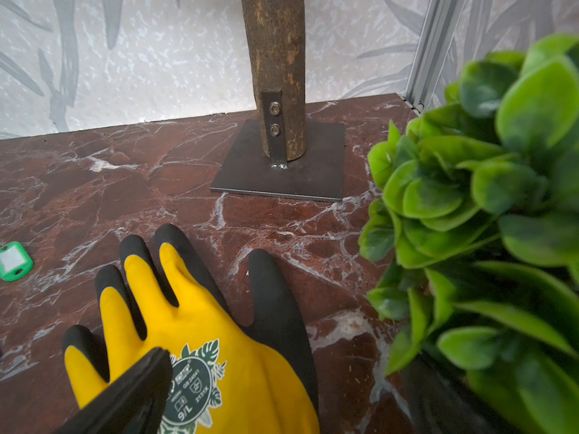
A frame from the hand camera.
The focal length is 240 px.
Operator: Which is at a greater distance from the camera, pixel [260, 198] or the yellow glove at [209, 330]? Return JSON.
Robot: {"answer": "pixel [260, 198]"}
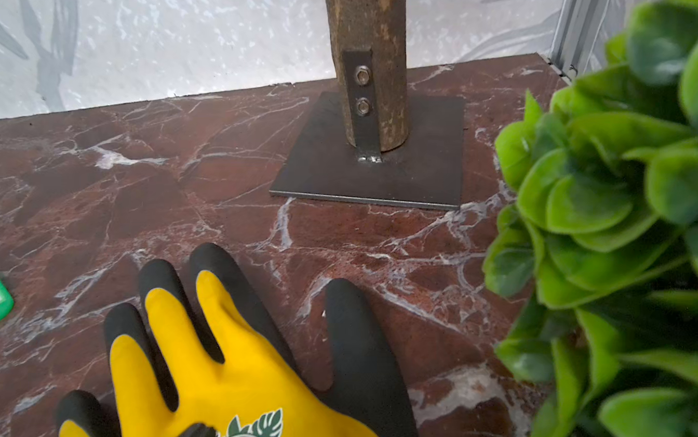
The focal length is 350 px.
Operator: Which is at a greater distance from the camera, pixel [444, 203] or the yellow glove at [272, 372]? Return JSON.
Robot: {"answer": "pixel [444, 203]"}
